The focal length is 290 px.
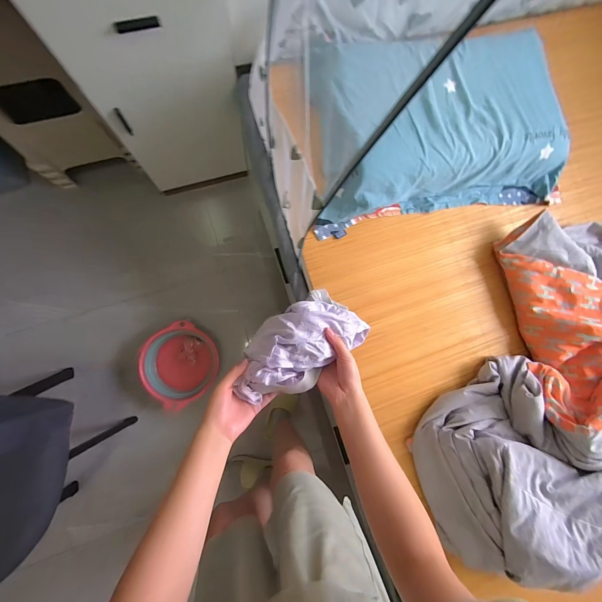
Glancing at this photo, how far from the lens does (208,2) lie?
57.5cm

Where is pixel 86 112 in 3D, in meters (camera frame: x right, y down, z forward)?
(-0.646, -0.568, 0.860)

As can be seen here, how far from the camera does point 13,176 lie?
101.5cm

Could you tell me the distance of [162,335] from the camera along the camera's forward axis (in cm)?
104.9

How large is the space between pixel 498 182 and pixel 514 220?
133 millimetres

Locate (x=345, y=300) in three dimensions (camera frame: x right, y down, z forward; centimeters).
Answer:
(11.5, -0.1, 73.3)

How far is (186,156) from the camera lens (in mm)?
933

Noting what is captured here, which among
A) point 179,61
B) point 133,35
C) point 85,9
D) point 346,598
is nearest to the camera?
point 346,598

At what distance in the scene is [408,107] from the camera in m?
0.677

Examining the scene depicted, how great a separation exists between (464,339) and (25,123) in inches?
54.37

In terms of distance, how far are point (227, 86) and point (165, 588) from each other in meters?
0.943

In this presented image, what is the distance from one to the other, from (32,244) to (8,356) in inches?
21.03

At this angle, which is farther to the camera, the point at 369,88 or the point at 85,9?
the point at 369,88

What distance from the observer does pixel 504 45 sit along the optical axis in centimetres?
72.9

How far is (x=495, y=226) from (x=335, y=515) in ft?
2.666

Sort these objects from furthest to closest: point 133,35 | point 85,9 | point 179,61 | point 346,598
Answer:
1. point 179,61
2. point 133,35
3. point 85,9
4. point 346,598

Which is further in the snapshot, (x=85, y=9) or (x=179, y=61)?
(x=179, y=61)

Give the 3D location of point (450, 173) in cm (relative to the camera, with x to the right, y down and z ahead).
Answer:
(37.6, -31.9, 71.5)

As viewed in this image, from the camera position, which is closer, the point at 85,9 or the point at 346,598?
the point at 346,598

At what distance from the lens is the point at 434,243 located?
76.5 cm

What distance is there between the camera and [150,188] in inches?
50.39

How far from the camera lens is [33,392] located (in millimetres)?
917

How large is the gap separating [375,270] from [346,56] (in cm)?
52.8
